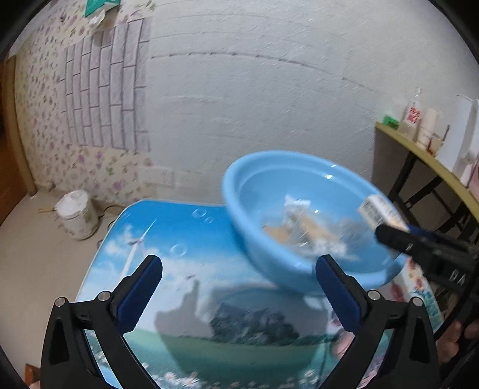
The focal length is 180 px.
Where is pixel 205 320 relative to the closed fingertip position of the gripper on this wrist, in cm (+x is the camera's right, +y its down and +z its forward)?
(-3.4, 8.7, 3.1)

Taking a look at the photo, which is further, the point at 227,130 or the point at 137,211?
the point at 227,130

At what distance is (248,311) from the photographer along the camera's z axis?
6.90 inches

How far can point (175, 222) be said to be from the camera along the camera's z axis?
270 mm

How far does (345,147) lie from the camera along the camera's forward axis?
599 millimetres

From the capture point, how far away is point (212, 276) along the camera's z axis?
207 millimetres

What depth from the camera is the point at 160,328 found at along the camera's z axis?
0.473 feet

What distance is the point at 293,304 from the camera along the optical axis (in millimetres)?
185

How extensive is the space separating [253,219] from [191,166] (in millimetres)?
525

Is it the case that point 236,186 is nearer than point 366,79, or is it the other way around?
point 236,186

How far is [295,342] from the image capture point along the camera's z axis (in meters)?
0.147

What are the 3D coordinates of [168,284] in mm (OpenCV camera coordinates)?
(-83, 95, 189)

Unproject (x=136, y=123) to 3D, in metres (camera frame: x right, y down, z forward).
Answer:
(-0.418, -0.328, 0.620)

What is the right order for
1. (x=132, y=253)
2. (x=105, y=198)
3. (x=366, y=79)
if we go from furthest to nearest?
(x=105, y=198) > (x=366, y=79) > (x=132, y=253)

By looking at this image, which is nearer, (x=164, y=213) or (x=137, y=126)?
(x=164, y=213)

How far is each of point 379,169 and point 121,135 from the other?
3.747 feet

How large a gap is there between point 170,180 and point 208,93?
0.411 m

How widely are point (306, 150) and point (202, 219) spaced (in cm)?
51.5

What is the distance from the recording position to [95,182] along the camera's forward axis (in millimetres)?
836

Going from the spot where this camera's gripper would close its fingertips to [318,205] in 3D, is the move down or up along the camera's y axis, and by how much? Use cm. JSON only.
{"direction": "up", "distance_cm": 3.0}

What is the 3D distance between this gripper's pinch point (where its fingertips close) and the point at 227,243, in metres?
0.124

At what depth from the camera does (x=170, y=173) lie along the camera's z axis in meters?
0.759

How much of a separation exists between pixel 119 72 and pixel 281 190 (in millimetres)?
757

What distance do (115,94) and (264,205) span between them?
2.478 ft

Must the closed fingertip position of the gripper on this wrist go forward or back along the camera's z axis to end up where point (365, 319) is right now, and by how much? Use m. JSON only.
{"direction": "back", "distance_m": 0.081}

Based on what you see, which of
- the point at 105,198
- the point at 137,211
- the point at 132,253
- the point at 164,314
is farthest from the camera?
the point at 105,198

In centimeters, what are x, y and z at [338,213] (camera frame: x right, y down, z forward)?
(17.6, 2.0, 29.4)
